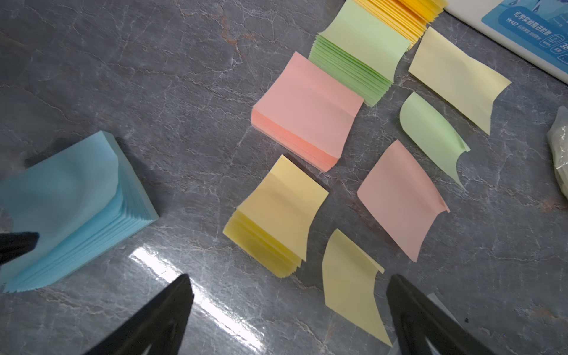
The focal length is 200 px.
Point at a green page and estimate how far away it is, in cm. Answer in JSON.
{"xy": [430, 131], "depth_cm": 20.2}
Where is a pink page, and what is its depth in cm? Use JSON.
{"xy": [397, 193], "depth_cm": 18.6}
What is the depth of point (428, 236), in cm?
19.1
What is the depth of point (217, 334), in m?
0.16
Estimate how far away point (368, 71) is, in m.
0.18
